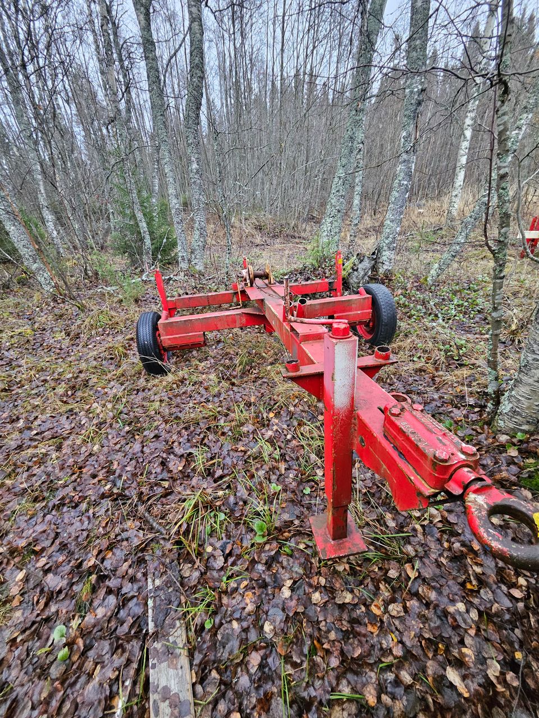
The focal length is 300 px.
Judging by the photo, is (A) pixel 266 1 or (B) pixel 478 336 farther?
(A) pixel 266 1

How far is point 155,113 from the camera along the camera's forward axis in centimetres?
781

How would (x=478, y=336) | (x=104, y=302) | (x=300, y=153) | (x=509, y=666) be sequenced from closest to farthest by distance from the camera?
(x=509, y=666) → (x=478, y=336) → (x=104, y=302) → (x=300, y=153)

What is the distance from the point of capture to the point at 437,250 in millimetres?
9359

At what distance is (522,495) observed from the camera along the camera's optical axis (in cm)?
208

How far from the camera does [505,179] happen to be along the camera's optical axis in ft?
6.64

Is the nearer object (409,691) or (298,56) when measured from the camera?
(409,691)

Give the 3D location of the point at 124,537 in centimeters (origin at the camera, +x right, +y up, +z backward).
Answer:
(-112, -139, -236)

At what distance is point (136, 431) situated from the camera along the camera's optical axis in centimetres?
338

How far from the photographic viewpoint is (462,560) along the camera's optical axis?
75.6 inches

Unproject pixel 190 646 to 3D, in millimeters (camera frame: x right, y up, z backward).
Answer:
(-467, -1691, -1783)

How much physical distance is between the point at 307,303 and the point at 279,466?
1740 millimetres

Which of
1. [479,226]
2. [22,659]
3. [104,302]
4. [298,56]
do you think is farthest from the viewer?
[298,56]

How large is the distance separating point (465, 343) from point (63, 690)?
478cm

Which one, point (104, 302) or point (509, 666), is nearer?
point (509, 666)

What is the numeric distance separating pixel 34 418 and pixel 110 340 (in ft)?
6.37

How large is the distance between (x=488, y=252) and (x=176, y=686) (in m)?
10.0

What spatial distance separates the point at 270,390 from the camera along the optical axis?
12.0ft

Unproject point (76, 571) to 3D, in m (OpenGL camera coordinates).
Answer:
(-1.39, -1.53, -2.18)

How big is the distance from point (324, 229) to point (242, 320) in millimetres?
5316

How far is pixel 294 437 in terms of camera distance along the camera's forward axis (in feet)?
9.91

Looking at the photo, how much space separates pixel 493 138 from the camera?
2.01 meters

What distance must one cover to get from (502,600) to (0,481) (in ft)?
13.6
